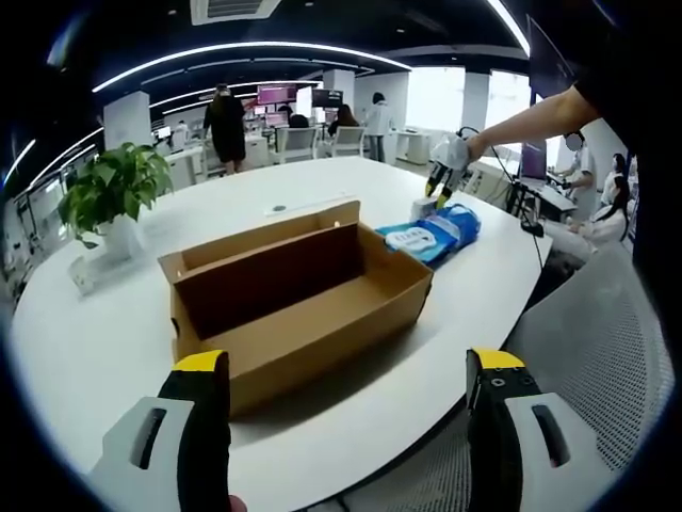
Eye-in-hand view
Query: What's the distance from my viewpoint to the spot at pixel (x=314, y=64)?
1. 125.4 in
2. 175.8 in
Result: 2
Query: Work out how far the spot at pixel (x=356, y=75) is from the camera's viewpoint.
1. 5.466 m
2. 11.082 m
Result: 1
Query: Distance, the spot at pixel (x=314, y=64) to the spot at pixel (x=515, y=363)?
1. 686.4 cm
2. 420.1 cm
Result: 1
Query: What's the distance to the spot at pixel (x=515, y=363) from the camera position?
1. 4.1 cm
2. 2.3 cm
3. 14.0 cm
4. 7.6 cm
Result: 4
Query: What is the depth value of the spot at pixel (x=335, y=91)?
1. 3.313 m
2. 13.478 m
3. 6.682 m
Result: 1
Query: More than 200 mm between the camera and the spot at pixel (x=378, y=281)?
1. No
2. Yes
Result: 2
